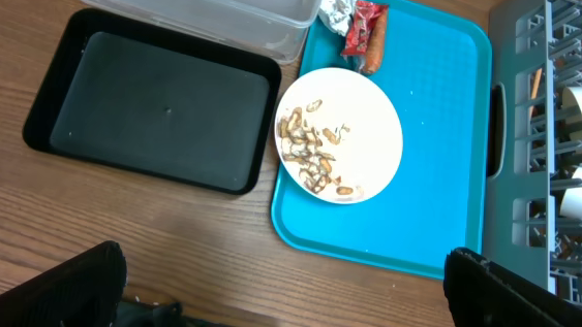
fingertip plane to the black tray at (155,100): 35.0 centimetres
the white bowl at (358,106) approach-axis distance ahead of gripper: 38.0 centimetres
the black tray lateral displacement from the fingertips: Left by 17.2 centimetres
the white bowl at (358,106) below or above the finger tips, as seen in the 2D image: Above
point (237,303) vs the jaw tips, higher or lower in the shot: Lower
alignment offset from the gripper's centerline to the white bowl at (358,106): Right by 10.1 centimetres / down by 9.2 centimetres
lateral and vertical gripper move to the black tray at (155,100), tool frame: Left by 17.2 centimetres / down by 7.2 centimetres
